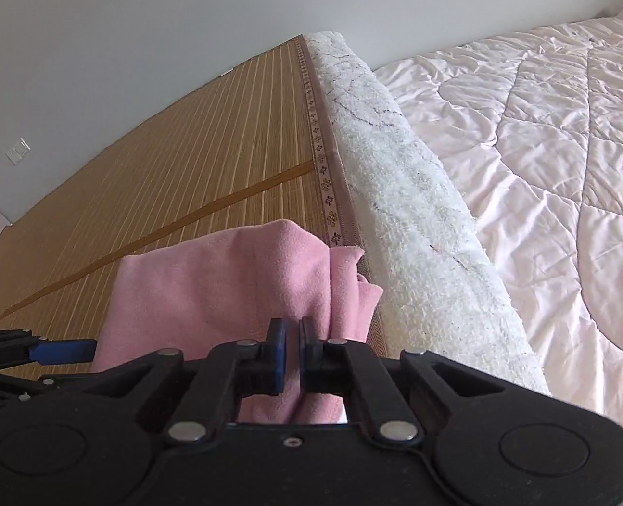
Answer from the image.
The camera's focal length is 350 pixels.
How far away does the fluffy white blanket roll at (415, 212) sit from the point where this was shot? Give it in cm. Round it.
Approximately 35 centimetres.
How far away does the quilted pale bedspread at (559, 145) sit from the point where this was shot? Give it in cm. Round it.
Approximately 66 centimetres.
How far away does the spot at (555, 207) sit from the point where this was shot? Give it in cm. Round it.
Approximately 56 centimetres.
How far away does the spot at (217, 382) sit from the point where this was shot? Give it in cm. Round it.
Approximately 8 centimetres.
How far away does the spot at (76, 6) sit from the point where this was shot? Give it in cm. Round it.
Approximately 90 centimetres.
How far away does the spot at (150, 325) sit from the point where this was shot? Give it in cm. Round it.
Approximately 18 centimetres.
